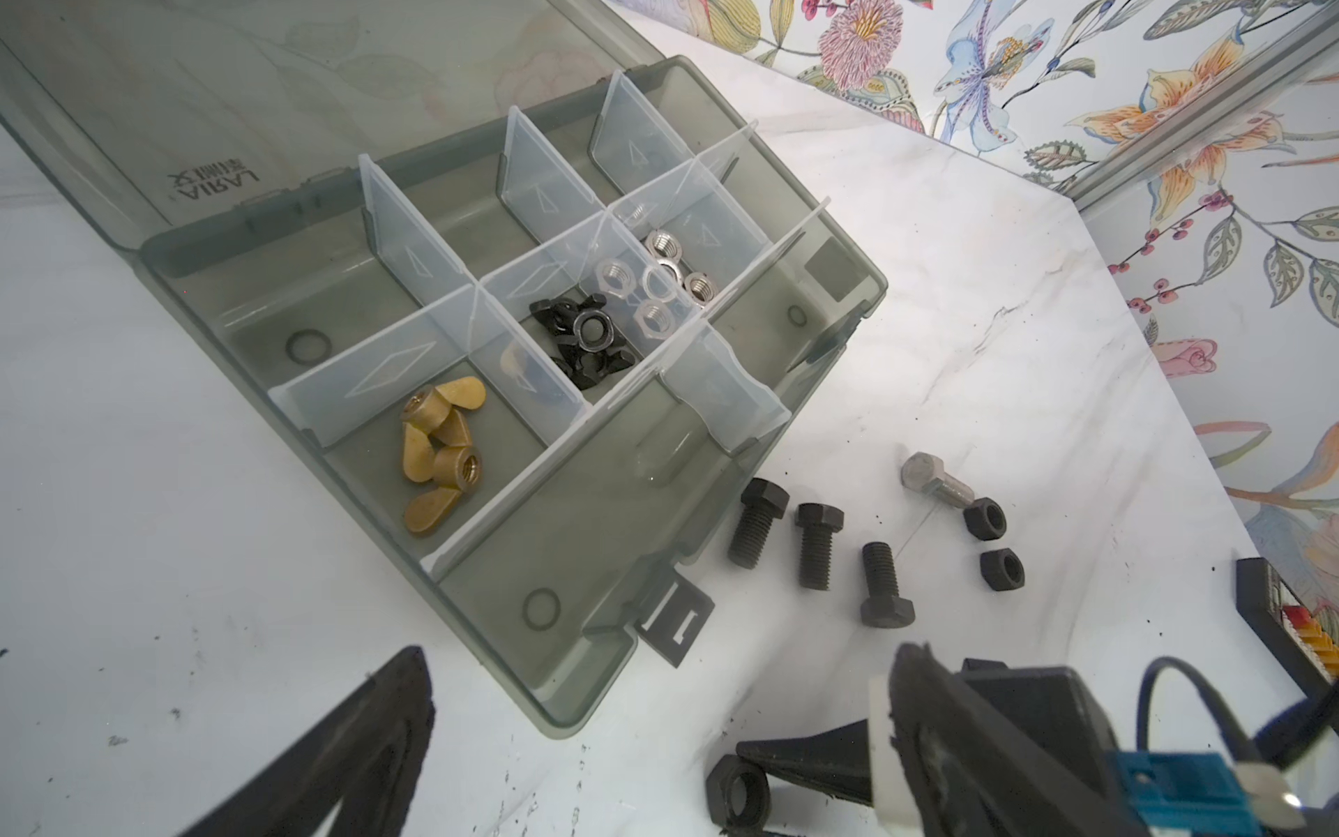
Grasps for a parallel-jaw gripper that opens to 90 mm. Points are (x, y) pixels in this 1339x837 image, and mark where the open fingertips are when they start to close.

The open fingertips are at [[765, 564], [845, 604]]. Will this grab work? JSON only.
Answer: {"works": true}

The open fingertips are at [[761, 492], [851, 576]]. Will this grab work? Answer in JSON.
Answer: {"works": false, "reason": "blocked"}

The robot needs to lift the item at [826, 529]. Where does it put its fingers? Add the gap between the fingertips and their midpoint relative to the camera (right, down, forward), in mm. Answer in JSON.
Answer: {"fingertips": [[814, 488], [816, 620]], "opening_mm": 67, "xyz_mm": [84, 74, 259]}

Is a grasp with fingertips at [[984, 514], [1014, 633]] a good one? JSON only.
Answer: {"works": false, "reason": "blocked"}

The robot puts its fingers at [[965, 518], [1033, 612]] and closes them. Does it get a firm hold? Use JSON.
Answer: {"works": false, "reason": "blocked"}

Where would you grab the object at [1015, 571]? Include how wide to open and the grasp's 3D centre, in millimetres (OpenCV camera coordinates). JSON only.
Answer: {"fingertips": [[985, 615], [1006, 530]], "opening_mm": 69, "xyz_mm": [224, 103, 315]}

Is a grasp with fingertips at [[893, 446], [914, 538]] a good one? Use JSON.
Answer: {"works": false, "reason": "slips"}

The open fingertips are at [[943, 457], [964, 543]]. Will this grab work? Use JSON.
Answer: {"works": true}

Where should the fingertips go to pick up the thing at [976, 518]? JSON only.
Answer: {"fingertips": [[948, 465], [948, 527]]}

